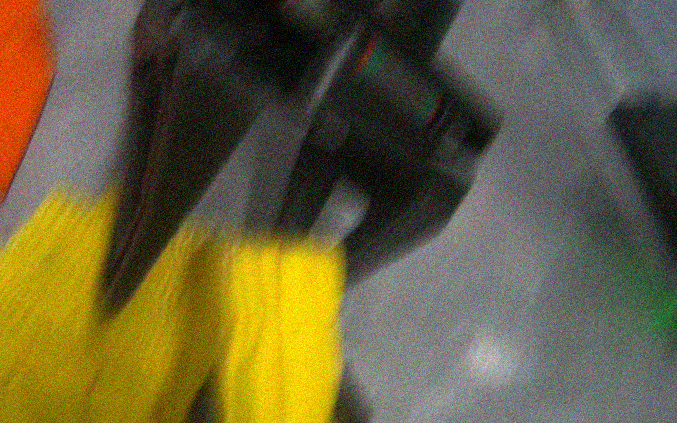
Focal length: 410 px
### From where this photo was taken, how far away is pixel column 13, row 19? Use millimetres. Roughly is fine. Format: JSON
{"estimate_mm": 234}

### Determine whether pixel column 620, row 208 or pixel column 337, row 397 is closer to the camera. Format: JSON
{"estimate": "pixel column 337, row 397"}

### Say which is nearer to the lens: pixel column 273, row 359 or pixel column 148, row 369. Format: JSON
{"estimate": "pixel column 273, row 359"}

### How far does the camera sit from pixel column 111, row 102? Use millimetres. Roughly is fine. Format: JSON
{"estimate_mm": 242}

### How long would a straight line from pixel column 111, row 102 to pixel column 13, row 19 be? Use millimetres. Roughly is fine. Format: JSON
{"estimate_mm": 90}

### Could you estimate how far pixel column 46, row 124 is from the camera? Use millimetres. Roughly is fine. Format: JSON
{"estimate_mm": 230}

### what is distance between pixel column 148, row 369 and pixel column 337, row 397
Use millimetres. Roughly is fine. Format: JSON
{"estimate_mm": 75}

